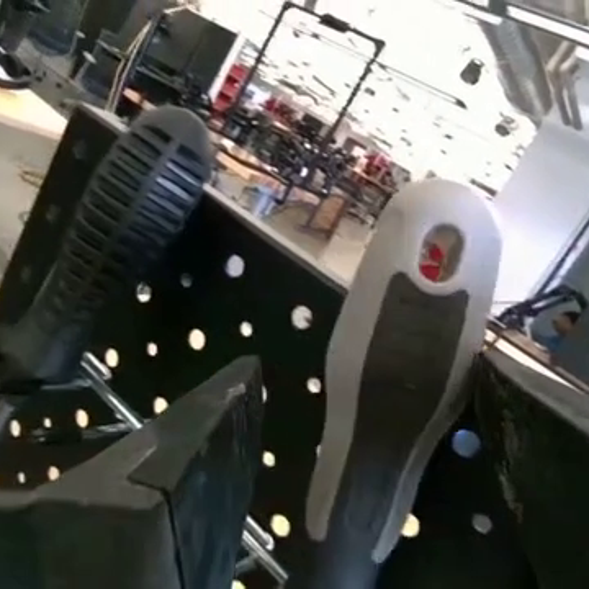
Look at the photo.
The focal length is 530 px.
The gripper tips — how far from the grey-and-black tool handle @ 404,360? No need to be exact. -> about 2 centimetres
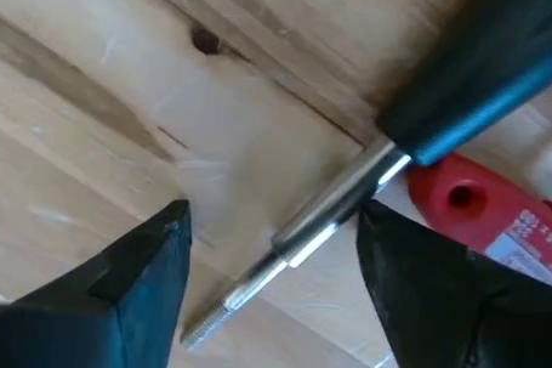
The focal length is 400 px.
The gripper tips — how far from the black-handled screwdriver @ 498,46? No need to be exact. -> about 7 centimetres
